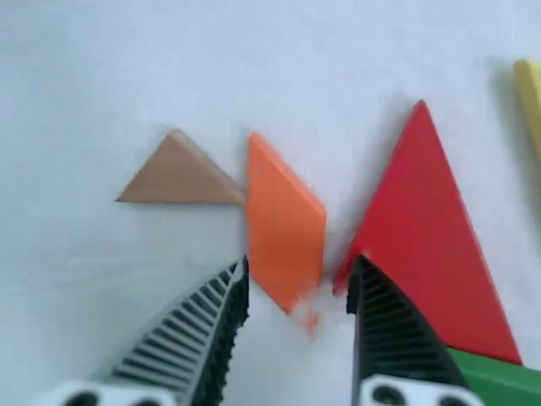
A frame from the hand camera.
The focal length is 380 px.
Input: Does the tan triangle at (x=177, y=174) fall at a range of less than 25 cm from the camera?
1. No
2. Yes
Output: 2
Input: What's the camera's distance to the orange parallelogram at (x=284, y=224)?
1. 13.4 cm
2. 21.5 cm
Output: 1
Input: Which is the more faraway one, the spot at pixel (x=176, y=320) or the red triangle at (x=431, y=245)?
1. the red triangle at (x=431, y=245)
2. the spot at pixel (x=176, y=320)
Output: 1
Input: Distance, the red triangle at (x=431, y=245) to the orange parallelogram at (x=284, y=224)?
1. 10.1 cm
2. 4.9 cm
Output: 2
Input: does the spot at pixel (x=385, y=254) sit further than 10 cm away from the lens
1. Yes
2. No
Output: 1
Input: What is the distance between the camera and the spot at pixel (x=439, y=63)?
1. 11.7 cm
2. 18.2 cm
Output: 1
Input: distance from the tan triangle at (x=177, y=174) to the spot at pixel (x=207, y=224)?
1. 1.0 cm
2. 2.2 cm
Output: 2
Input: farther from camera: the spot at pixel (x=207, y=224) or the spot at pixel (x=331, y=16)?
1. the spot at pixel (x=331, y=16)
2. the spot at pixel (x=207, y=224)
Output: 2
